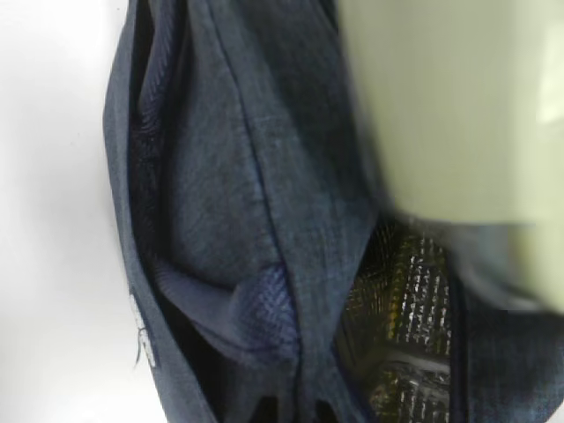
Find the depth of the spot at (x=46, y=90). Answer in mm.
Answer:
Maybe 334 millimeters.
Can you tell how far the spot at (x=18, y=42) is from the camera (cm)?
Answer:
33.9 centimeters or so.
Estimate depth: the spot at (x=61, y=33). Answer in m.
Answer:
0.346 meters from the camera.
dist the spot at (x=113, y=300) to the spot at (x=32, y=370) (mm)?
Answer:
The distance is about 65 millimeters.
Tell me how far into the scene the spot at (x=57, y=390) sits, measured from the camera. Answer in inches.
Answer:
11.3 inches.
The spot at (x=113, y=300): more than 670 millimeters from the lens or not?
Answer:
no
